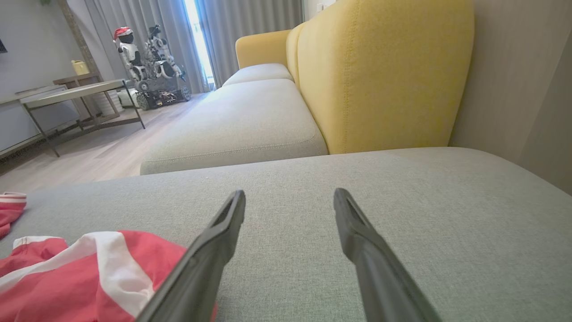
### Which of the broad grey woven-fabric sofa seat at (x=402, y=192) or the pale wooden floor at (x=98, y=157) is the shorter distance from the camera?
Of the broad grey woven-fabric sofa seat at (x=402, y=192) and the pale wooden floor at (x=98, y=157), the shallower in depth is the broad grey woven-fabric sofa seat.

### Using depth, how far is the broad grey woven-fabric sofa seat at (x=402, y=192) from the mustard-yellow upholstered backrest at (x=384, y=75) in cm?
The vector from the broad grey woven-fabric sofa seat at (x=402, y=192) to the mustard-yellow upholstered backrest at (x=384, y=75) has a length of 30 centimeters.

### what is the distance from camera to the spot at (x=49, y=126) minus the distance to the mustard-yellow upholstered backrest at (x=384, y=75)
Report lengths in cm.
Depth-wise, the spot at (x=49, y=126) exceeds the mustard-yellow upholstered backrest at (x=384, y=75) by 149 centimeters.

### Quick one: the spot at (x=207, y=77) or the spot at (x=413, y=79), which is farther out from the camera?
Of the two, the spot at (x=413, y=79) and the spot at (x=207, y=77), the farther is the spot at (x=207, y=77).

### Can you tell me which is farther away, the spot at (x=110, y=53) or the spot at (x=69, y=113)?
Comparing the spot at (x=110, y=53) with the spot at (x=69, y=113), the object at greater depth is the spot at (x=110, y=53).

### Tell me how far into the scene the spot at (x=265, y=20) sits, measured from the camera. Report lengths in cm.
By my estimate, the spot at (x=265, y=20) is 314 centimeters from the camera.

